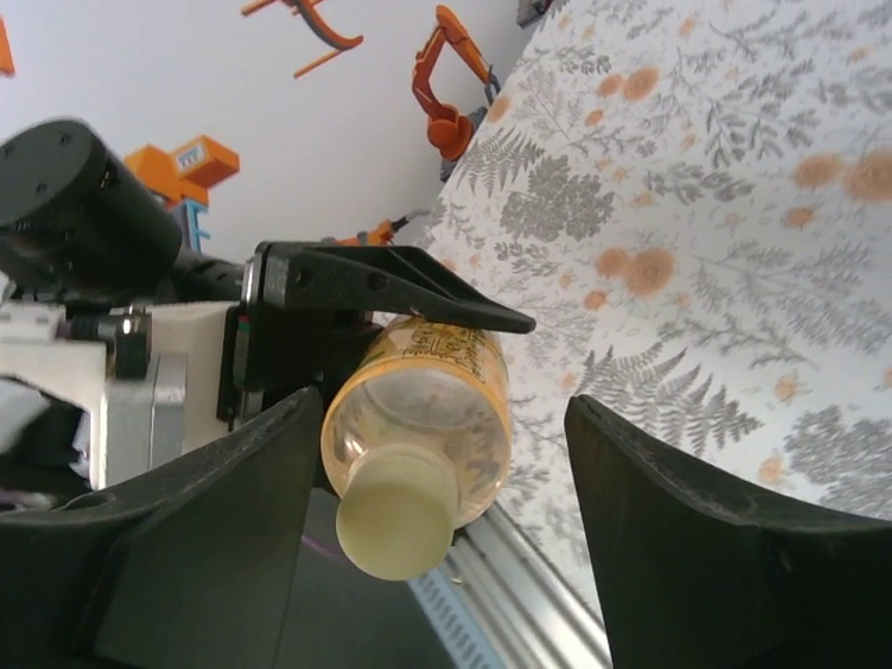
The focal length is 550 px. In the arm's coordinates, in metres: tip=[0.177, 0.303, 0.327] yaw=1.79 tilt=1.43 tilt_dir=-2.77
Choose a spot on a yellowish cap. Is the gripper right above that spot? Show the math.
Yellowish cap: at (396, 520)
Spot straight below the gripper: (810, 529)
Gap right in the picture: about -0.007 m
Gap up in the picture: about -0.030 m
Picture right, in the arm's axes = (cos(yaw), sin(yaw)) = (cos(1.79), sin(1.79)) = (-0.217, 0.976)
Picture up, in the arm's axes = (-sin(yaw), cos(yaw)) = (-0.976, -0.217)
Move = gap right * picture right + gap up * picture up = -0.007 * (-0.217, 0.976) + (-0.030) * (-0.976, -0.217) = (0.031, 0.000) m
New position = tip + move = (0.177, 0.303) + (0.031, 0.000) = (0.208, 0.303) m
Distance to move = sqrt(0.031^2 + 0.000^2) = 0.031 m
Lined up (within 0.02 m)? 0.031 >= 0.02, so no
